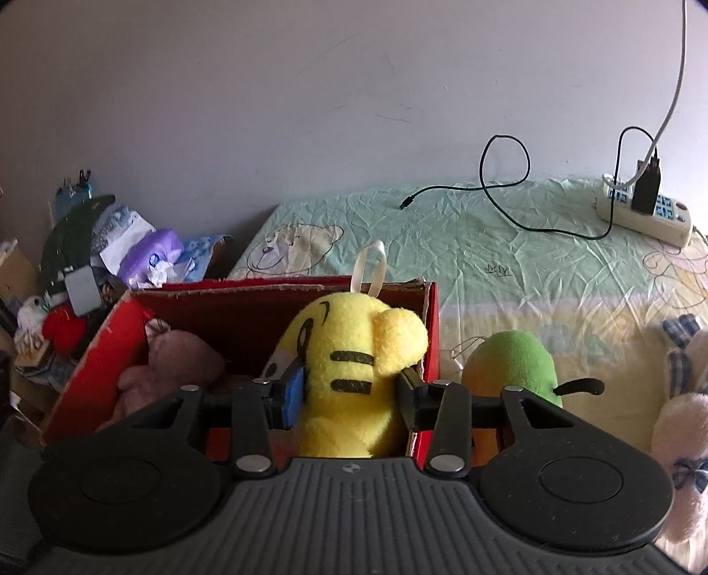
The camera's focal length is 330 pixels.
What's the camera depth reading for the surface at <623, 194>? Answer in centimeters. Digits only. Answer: 34.8
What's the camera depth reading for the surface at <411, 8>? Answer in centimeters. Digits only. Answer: 35.2
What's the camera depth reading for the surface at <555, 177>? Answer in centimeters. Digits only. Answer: 48.2
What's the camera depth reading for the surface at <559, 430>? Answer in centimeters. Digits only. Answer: 6.0
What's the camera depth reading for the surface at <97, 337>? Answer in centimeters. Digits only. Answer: 24.0
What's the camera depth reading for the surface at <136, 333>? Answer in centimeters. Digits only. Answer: 28.4
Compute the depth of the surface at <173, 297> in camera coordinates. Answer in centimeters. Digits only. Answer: 26.3
